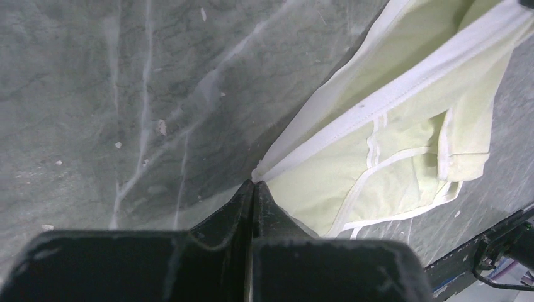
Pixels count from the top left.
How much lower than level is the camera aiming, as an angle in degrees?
53

